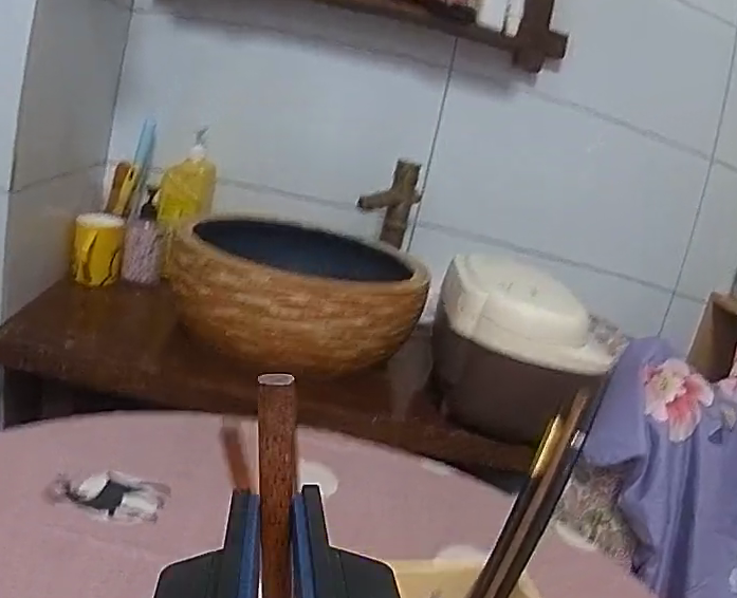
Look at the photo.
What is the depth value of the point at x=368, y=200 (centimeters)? About 106 centimeters.
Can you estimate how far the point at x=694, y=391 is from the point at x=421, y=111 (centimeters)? About 67 centimeters.
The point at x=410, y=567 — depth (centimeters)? About 31 centimeters.
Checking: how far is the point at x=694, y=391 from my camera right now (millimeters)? About 853 millimeters.
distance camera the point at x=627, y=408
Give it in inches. About 33 inches.
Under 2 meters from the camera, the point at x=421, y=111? Yes.
